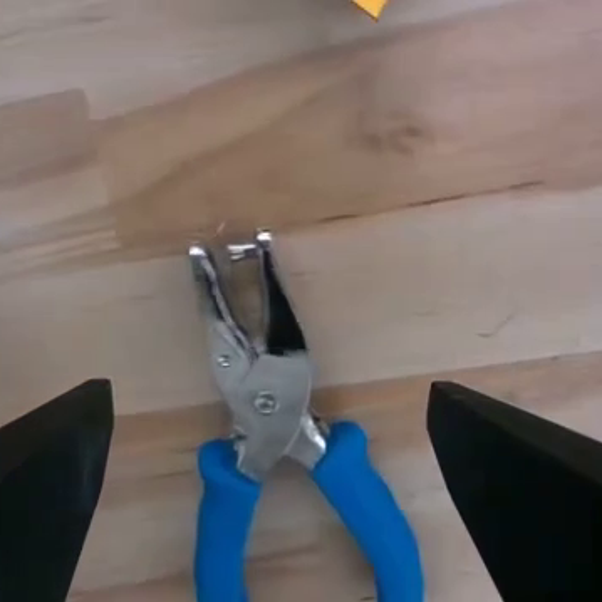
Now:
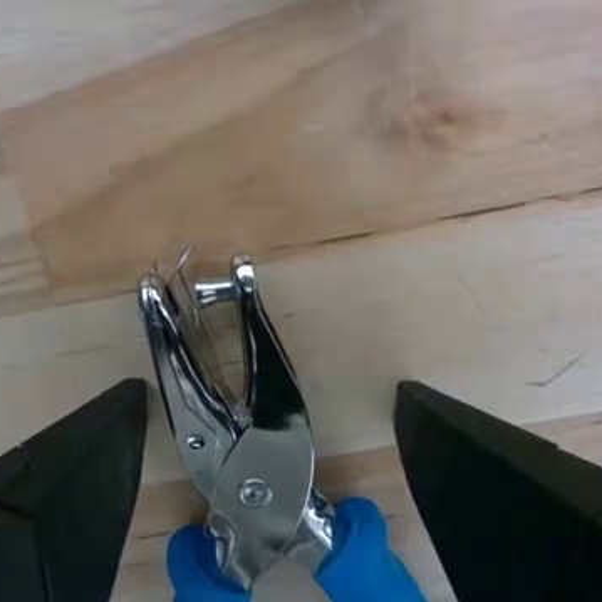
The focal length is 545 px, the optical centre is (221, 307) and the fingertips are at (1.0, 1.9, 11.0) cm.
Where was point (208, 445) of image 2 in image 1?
[233, 365]
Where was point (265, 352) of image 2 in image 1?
[281, 298]
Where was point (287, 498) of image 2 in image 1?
[290, 408]
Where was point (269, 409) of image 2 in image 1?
[283, 338]
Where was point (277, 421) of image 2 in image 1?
[285, 351]
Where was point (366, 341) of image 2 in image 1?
[357, 295]
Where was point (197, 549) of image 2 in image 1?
[222, 450]
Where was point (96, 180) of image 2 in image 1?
[159, 171]
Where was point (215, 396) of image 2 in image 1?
[241, 330]
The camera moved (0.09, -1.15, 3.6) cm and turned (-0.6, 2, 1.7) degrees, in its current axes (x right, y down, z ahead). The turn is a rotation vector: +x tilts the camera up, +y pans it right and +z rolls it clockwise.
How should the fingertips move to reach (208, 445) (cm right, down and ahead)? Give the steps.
Match in image 1: (233, 365)
Lens distortion: small
Corrected for the turn = (233, 365) rotated by (0.6, -2, -1.7) degrees = (216, 359)
Parallax in y = 359 - 445 = -86 px
Pixels from centre = 359 - 307 = 52 px
Depth = (focal length * move down - pixels from centre * move ahead) / parallax = (545 * (-1.15) - 52 * 3.6) / (-86) = (-626.75 - 187.2) / (-86) = -813.95 / (-86) = 9.5 cm
Right of the camera = (x - centre x) * depth / focal length = (208 - 221) * 9.5 / 545 = -0.2 cm
Down from the camera = (y - centre y) * depth / focal length = (445 - 307) * 9.5 / 545 = 2.4 cm
From the fingertips = (right, down, depth) - fingertips = (-0.2, 2.4, 9.5) - (1.0, 1.9, 11.0) = (-1.2, 0.5, -1.5) cm
Between the fingers? yes
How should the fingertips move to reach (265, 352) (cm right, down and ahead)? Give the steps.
Match in image 1: (281, 298)
Lens distortion: small
Corrected for the turn = (281, 298) rotated by (0.6, -2, -1.7) degrees = (261, 291)
Parallax in y = 291 - 352 = -61 px
Pixels from centre = 291 - 307 = -16 px
Depth = (focal length * move down - pixels from centre * move ahead) / parallax = (545 * (-1.15) - (-16) * 3.6) / (-61) = (-626.75 - (-57.6)) / (-61) = -569.15 / (-61) = 9.3 cm
Right of the camera = (x - centre x) * depth / focal length = (265 - 221) * 9.3 / 545 = 0.8 cm
Down from the camera = (y - centre y) * depth / focal length = (352 - 307) * 9.3 / 545 = 0.8 cm
From the fingertips = (right, down, depth) - fingertips = (0.8, 0.8, 9.3) - (1.0, 1.9, 11.0) = (-0.2, -1.1, -1.7) cm
Between the fingers? maybe
